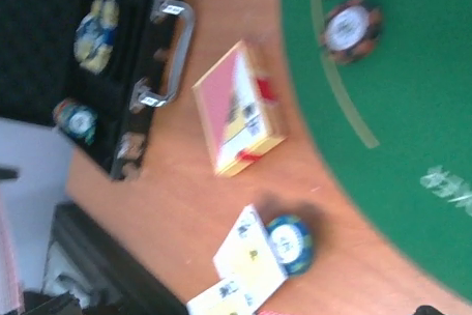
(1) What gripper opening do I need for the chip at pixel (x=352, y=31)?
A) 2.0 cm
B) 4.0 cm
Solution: B
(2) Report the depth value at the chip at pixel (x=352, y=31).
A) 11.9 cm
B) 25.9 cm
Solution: B
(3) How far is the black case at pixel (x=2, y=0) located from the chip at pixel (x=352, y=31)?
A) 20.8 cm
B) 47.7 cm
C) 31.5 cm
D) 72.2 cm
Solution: B
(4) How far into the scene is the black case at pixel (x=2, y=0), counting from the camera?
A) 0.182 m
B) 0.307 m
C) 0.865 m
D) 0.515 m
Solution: D
